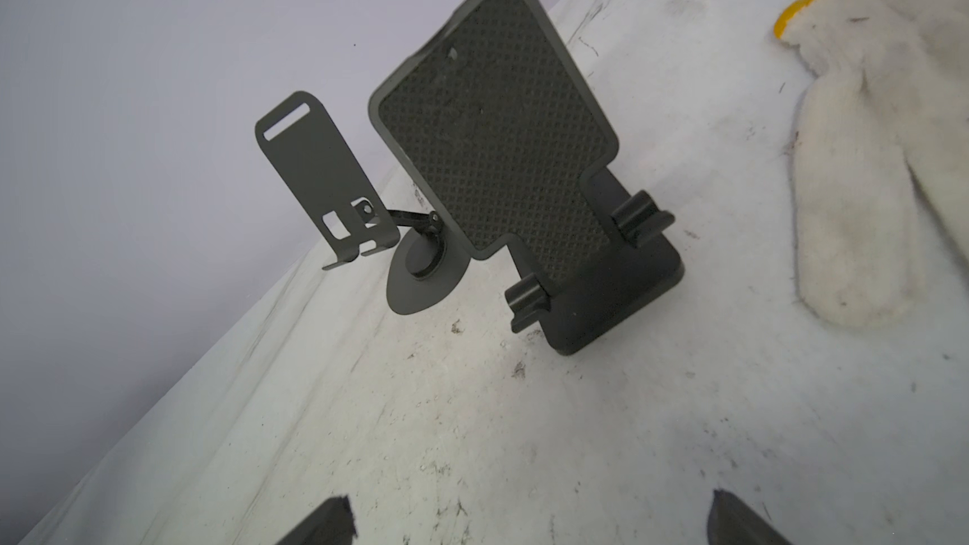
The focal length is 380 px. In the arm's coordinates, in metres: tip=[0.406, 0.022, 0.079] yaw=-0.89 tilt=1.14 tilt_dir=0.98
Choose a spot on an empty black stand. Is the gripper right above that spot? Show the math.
Empty black stand: pixel (498, 147)
Where the gripper would land: (615, 529)
Gap right in the image ~ 0.005 m, ignoring height (the point only appears left of the landing spot because of the viewpoint)
Gap up in the image ~ 0.108 m
Image right, in the arm's axes = (cos(yaw), sin(yaw)) = (cos(-0.89), sin(-0.89)) = (0.629, -0.777)
Image up, in the arm's axes = (-sin(yaw), cos(yaw)) = (0.777, 0.629)
Move = gap right * image right + gap up * image up = 0.005 * (0.629, -0.777) + 0.108 * (0.777, 0.629) = (0.087, 0.064) m
Goal = tip + move = (0.406, 0.022) + (0.087, 0.064) = (0.493, 0.086) m
Distance to move = sqrt(0.087**2 + 0.064**2) = 0.108 m
Lined up (within 0.02 m)? 0.108 >= 0.02, so no
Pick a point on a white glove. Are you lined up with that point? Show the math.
White glove: pixel (866, 204)
Where the gripper would land: (615, 529)
Gap right in the image ~ 0.111 m
Gap up in the image ~ 0.091 m
Image right, in the arm's axes = (cos(yaw), sin(yaw)) = (cos(-0.89), sin(-0.89)) = (0.629, -0.777)
Image up, in the arm's axes = (-sin(yaw), cos(yaw)) = (0.777, 0.629)
Move = gap right * image right + gap up * image up = 0.111 * (0.629, -0.777) + 0.091 * (0.777, 0.629) = (0.141, -0.029) m
Goal = tip + move = (0.406, 0.022) + (0.141, -0.029) = (0.547, -0.007) m
Distance to move = sqrt(0.141**2 + (-0.029)**2) = 0.144 m
Lined up (within 0.02 m)? 0.144 >= 0.02, so no
